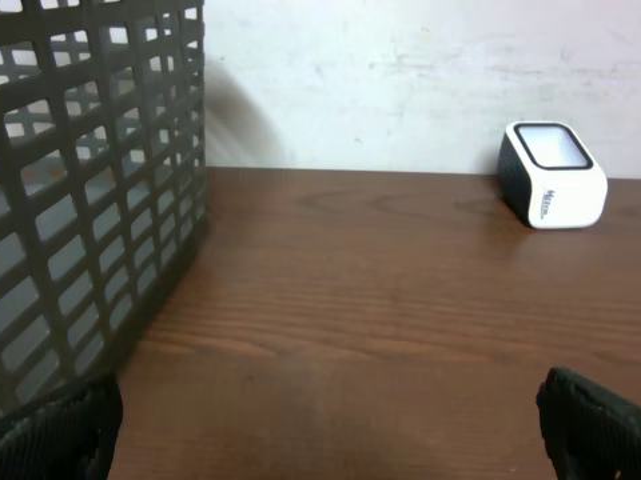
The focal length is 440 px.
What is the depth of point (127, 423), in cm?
27.6
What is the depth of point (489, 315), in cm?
36.5
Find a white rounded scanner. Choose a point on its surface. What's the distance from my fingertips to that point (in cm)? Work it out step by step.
Where the fingertips would meet: pixel (322, 393), depth ≈ 9.5 cm
White rounded scanner: pixel (553, 180), depth ≈ 45.5 cm
Forward = object depth − fingertip depth = 45.5 − 9.5 = 36.0 cm
Right of the fingertips ≈ 24.0 cm
Down from the fingertips ≈ -9.7 cm
Distance = √(forward² + right² + down²) = √(36.0² + 24.0² + (-9.7)²) = 44.3 cm
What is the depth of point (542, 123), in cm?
51.8
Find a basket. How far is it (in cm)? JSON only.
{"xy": [51, 186], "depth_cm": 19.6}
